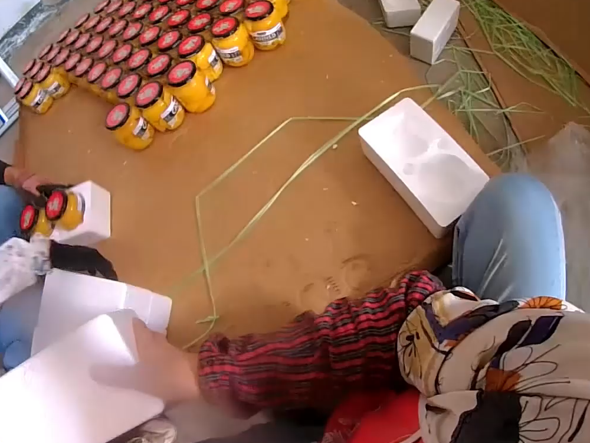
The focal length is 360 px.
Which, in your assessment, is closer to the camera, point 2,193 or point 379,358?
point 379,358

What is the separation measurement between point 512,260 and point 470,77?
753 mm

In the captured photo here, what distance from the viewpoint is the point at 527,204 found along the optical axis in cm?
40.1

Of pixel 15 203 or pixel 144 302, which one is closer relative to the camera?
pixel 144 302

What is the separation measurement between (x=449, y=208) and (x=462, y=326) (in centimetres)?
31.3

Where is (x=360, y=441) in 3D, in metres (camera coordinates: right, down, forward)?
(0.055, 0.183, 0.260)

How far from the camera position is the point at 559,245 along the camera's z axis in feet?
1.269

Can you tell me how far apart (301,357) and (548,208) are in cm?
36.5

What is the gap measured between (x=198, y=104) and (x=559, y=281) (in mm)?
758

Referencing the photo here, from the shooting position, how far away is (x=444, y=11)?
2.863 feet

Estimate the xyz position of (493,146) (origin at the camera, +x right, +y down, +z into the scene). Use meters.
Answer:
(0.528, -0.208, 0.851)

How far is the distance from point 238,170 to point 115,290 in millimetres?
338

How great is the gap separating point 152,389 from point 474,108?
0.997 meters

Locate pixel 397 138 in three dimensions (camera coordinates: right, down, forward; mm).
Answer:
(174, -143, 591)

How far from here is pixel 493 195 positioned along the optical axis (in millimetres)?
436

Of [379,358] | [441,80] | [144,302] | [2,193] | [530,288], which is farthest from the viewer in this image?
[441,80]

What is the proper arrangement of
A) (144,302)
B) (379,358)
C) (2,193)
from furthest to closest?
(2,193)
(144,302)
(379,358)

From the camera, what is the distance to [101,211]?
0.719m

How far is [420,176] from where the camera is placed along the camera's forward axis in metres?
0.556

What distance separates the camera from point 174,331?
0.634 metres

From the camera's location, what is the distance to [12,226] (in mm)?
710

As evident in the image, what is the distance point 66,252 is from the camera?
0.568 meters
